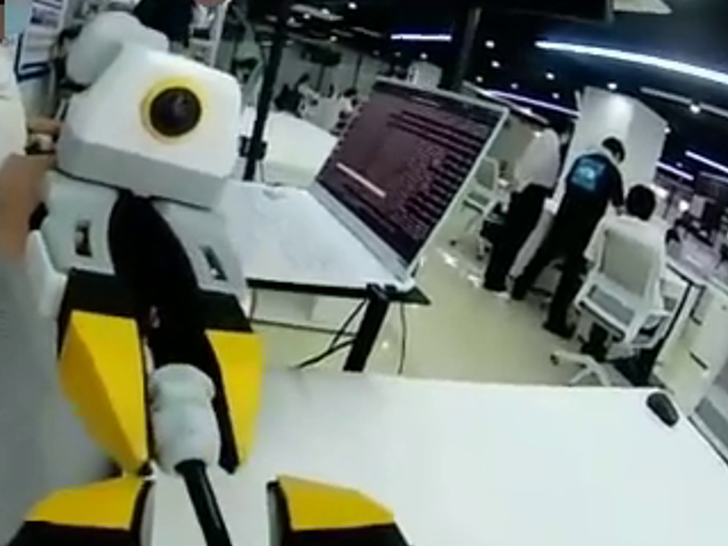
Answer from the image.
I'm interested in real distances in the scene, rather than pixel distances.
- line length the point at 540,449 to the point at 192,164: 63.2 centimetres.
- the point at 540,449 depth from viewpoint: 63.7 centimetres.
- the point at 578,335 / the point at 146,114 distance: 368.8 centimetres.
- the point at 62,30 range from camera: 304.8 centimetres.
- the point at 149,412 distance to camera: 12.6 centimetres.
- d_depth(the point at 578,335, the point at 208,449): 325.3 centimetres.
